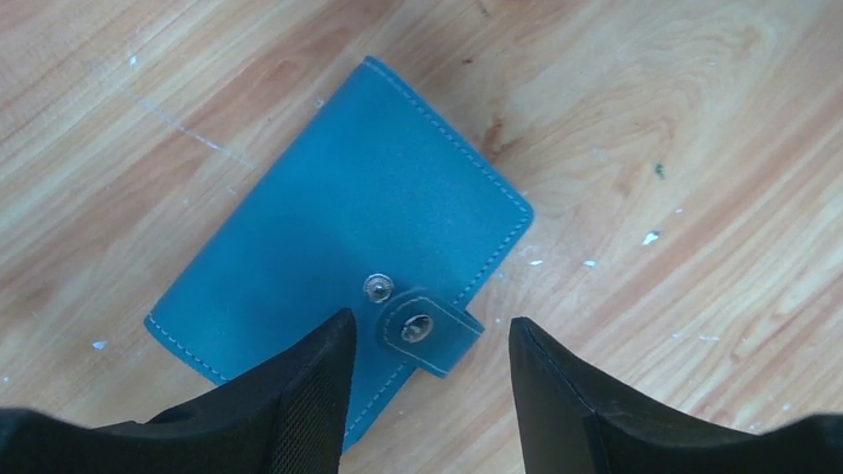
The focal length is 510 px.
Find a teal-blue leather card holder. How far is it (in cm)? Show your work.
Position in the image: (378, 224)
Edge pixels: (254, 188), (458, 360)
Size in pixels = √((458 − 254)² + (360 − 188)²) = 267 px
Physical size ≈ 8.0 cm
Distance = focal length × physical size / size in pixels = 510 × 8.0 / 267 = 15.3 cm
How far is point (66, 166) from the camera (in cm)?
15.5
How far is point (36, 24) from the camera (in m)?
0.15
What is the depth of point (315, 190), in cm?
15.2
